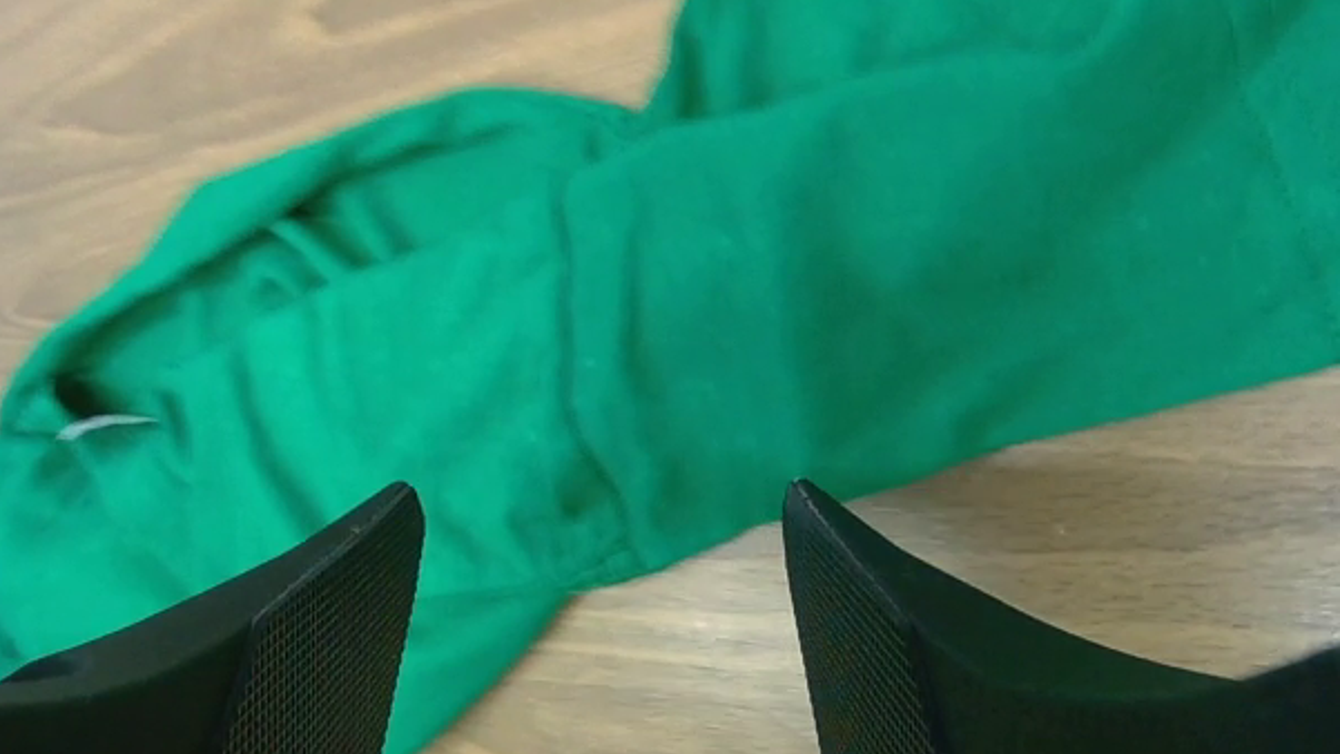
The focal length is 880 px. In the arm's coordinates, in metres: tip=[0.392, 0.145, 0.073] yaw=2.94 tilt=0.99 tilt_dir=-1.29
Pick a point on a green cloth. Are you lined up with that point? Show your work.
Green cloth: at (975, 170)
Where the gripper would land if lowered straight down: (741, 468)
Offset right in the image ≈ 0.048 m
Offset up in the image ≈ 0.059 m
Image right, in the arm's axes = (cos(yaw), sin(yaw)) = (cos(2.94), sin(2.94)) = (-0.980, 0.200)
Image up, in the arm's axes = (-sin(yaw), cos(yaw)) = (-0.200, -0.980)
Move = offset right × image right + offset up × image up = 0.048 × (-0.980, 0.200) + 0.059 × (-0.200, -0.980) = (-0.059, -0.048) m
New position = tip + move = (0.392, 0.145) + (-0.059, -0.048) = (0.333, 0.097) m
Distance to move = √((-0.059)² + (-0.048)²) = 0.076 m
Lined up (within 0.02 m)? 0.076 ≥ 0.02, so no
